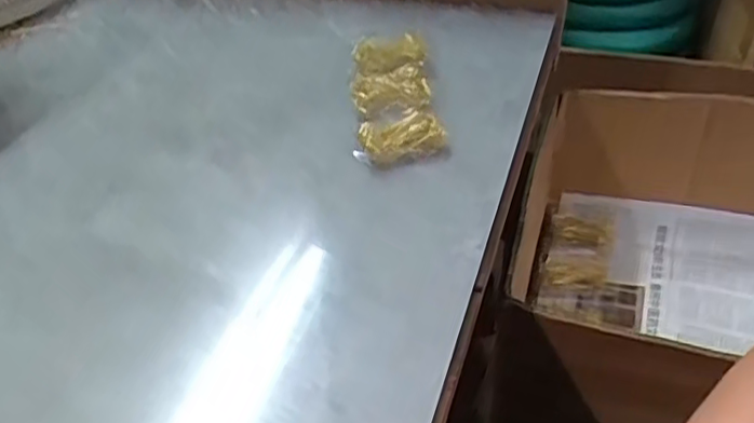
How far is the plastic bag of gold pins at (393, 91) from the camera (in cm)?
61.8
